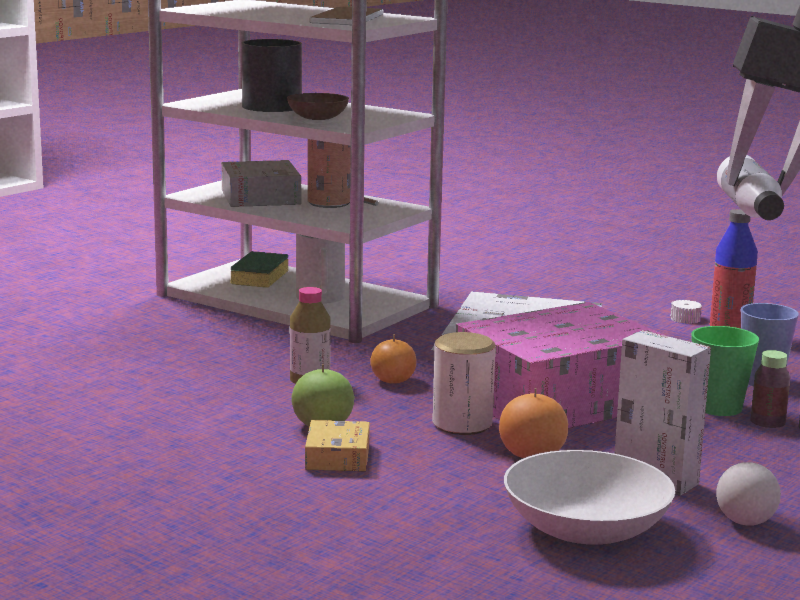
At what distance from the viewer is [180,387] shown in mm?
1948

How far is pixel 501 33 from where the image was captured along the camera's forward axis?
5.576m

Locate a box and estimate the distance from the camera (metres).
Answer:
(337, 445), 1.699 metres

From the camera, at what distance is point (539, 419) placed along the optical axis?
1.705 m

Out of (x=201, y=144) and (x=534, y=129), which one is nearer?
(x=201, y=144)

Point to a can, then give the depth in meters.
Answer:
(328, 174), 2.223 meters

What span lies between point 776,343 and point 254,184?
79.8cm

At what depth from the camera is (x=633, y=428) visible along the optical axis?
5.494 ft

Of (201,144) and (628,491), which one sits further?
(201,144)

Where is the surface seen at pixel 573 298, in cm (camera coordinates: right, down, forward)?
(27.5, -0.2, 236.2)

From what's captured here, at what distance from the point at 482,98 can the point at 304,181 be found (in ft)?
3.852

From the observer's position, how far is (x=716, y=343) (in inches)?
75.96

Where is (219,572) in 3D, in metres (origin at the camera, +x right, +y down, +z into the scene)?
(-0.177, 0.268, 1.462)

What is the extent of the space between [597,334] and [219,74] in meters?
2.813

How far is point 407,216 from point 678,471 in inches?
27.66

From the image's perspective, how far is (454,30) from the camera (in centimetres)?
563.4

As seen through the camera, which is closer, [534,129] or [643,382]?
[643,382]

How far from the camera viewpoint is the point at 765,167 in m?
3.353

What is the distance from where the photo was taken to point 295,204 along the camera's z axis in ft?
7.408
